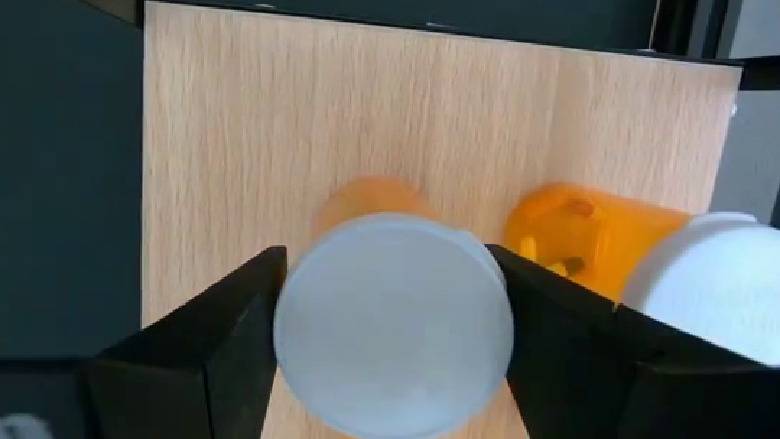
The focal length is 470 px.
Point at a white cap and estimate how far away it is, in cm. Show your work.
Position in the image: (393, 327)
Edges: (275, 326), (512, 326)
Apparent size = 512 − 275 = 237 px
Physical size ≈ 4.2 cm
Depth = focal length × physical size ÷ apparent size = 470 × 4.2 ÷ 237 = 8.3 cm
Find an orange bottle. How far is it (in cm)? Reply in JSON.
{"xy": [585, 231], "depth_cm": 14.5}
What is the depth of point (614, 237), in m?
0.13
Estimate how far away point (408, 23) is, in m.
0.19
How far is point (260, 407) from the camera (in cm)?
8.3
